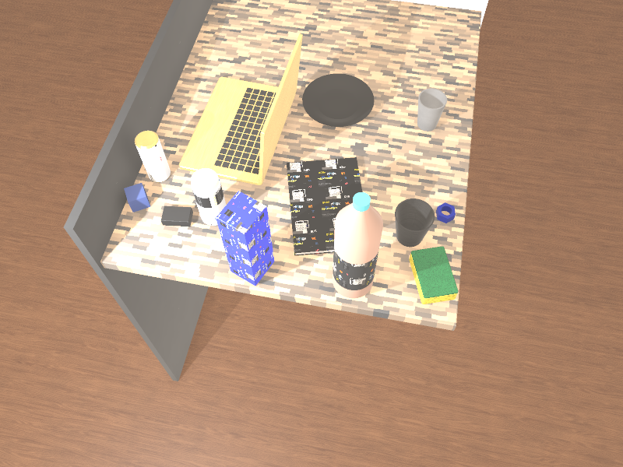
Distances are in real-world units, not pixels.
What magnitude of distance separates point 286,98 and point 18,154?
5.492 feet

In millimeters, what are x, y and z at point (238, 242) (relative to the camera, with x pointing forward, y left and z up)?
(1132, 139, -17)

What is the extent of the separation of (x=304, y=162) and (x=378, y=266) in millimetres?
324

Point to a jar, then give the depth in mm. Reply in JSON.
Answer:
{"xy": [208, 194], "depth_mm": 1244}

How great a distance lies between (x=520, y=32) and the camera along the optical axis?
2.922 meters

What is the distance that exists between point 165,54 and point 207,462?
1.263 m

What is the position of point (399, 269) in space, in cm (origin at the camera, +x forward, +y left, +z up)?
(129.0, -19.1, -7.9)

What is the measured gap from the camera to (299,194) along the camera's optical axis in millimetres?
1380

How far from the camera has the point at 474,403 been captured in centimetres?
199.5

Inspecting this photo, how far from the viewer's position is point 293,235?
1323 mm

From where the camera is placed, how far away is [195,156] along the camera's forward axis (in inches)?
56.75

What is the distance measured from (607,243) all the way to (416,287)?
1.395 meters

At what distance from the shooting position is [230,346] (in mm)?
2107

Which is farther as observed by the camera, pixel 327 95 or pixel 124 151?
pixel 327 95

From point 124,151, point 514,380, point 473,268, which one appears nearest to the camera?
point 124,151

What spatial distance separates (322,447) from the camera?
1.928 m

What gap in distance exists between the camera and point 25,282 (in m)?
2.245

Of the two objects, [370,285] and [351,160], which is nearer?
[370,285]
